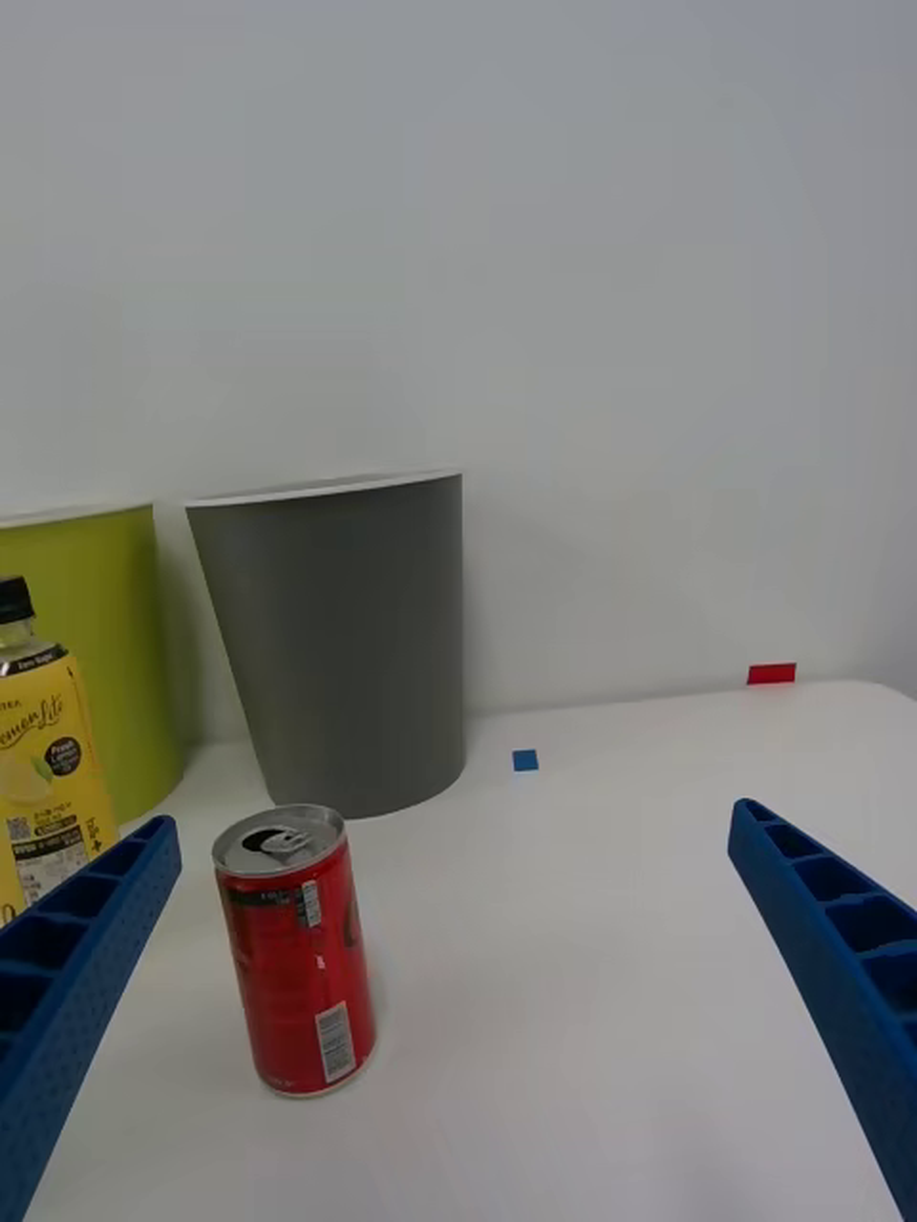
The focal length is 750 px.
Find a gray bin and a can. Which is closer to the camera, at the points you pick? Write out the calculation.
Gray bin: pixel (342, 638), depth ≈ 48.5 cm
Can: pixel (287, 898), depth ≈ 27.6 cm
Comparison: 27.6 < 48.5
Closer to the camera: can
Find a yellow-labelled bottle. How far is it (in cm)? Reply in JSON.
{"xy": [56, 804], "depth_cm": 37.3}
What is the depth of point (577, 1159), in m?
0.264
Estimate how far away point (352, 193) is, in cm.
58.2
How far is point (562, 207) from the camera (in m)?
0.589
